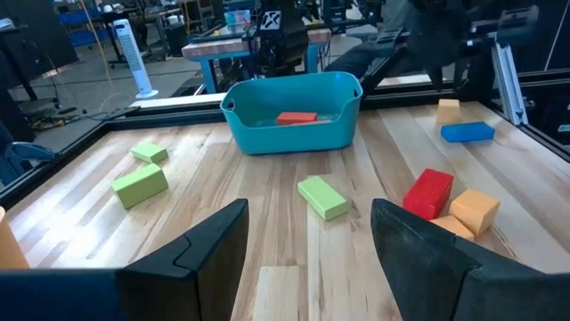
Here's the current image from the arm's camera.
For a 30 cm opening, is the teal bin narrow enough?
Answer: yes
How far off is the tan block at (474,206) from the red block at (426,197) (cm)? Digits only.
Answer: 4
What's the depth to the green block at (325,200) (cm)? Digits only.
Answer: 32
